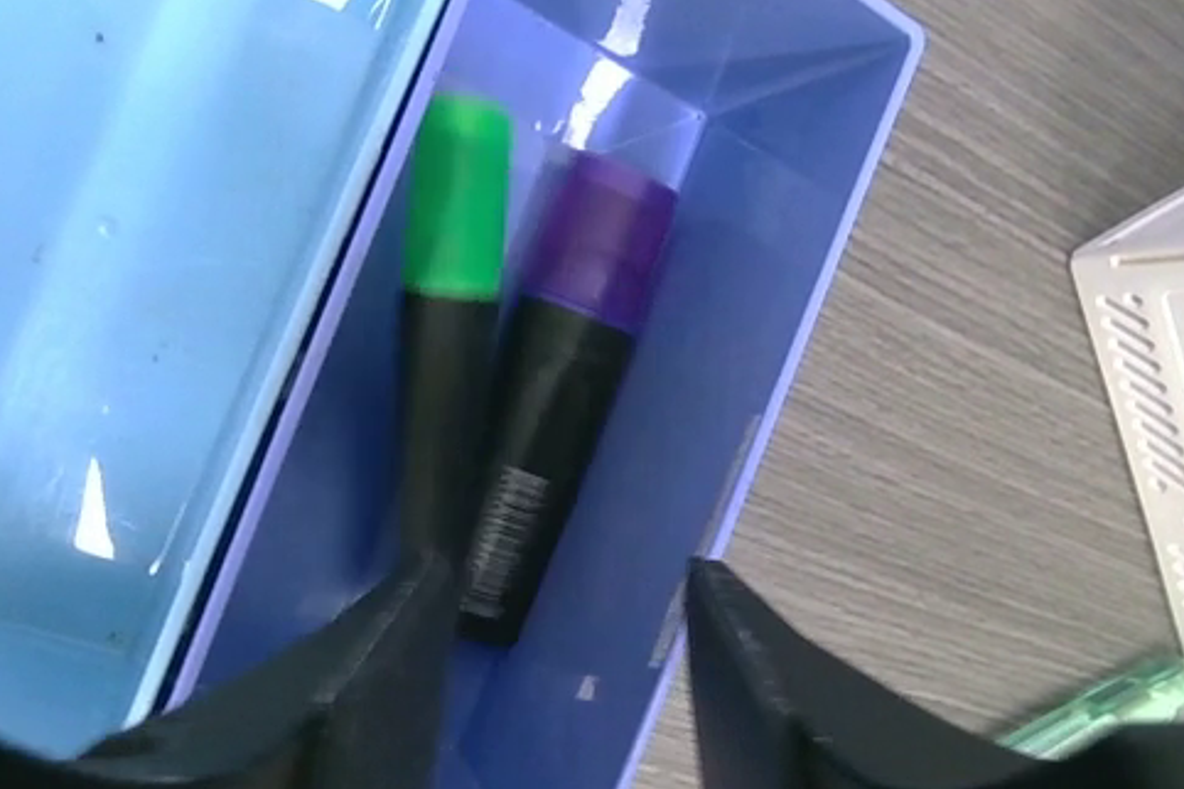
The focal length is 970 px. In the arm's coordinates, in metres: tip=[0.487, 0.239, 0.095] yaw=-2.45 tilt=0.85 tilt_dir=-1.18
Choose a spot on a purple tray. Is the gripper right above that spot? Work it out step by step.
Purple tray: at (821, 195)
Going straight down, the gripper lands at: (482, 530)
Offset right in the picture ≈ 0.049 m
Offset up in the picture ≈ 0.064 m
Picture right, in the arm's axes = (cos(yaw), sin(yaw)) = (cos(-2.45), sin(-2.45)) = (-0.770, -0.638)
Picture up, in the arm's axes = (-sin(yaw), cos(yaw)) = (0.638, -0.770)
Move = offset right * picture right + offset up * picture up = 0.049 * (-0.770, -0.638) + 0.064 * (0.638, -0.770) = (0.003, -0.081) m
Target = tip + move = (0.487, 0.239) + (0.003, -0.081) = (0.490, 0.158) m
Length of the move = sqrt(0.003^2 + (-0.081)^2) = 0.081 m
Lined up (within 0.02 m)? 0.081 >= 0.02, so no
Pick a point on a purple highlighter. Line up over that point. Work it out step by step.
Purple highlighter: at (573, 367)
Going straight down, the gripper lands at: (482, 530)
Offset right in the picture ≈ 0.017 m
Offset up in the picture ≈ 0.034 m
Picture right, in the arm's axes = (cos(yaw), sin(yaw)) = (cos(-2.45), sin(-2.45)) = (-0.770, -0.638)
Picture up, in the arm's axes = (-sin(yaw), cos(yaw)) = (0.638, -0.770)
Move = offset right * picture right + offset up * picture up = 0.017 * (-0.770, -0.638) + 0.034 * (0.638, -0.770) = (0.009, -0.037) m
Target = tip + move = (0.487, 0.239) + (0.009, -0.037) = (0.496, 0.202) m
Length of the move = sqrt(0.009^2 + (-0.037)^2) = 0.038 m
Lined up to begin with (within 0.02 m)? 0.038 >= 0.02, so no
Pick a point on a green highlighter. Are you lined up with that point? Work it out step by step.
Green highlighter: at (450, 293)
Going straight down, the gripper lands at: (482, 530)
Offset right in the picture ≈ -0.009 m
Offset up in the picture ≈ 0.048 m
Picture right, in the arm's axes = (cos(yaw), sin(yaw)) = (cos(-2.45), sin(-2.45)) = (-0.770, -0.638)
Picture up, in the arm's axes = (-sin(yaw), cos(yaw)) = (0.638, -0.770)
Move = offset right * picture right + offset up * picture up = -0.009 * (-0.770, -0.638) + 0.048 * (0.638, -0.770) = (0.038, -0.031) m
Target = tip + move = (0.487, 0.239) + (0.038, -0.031) = (0.525, 0.208) m
Length of the move = sqrt(0.038^2 + (-0.031)^2) = 0.049 m
Lined up (within 0.02 m)? 0.049 >= 0.02, so no
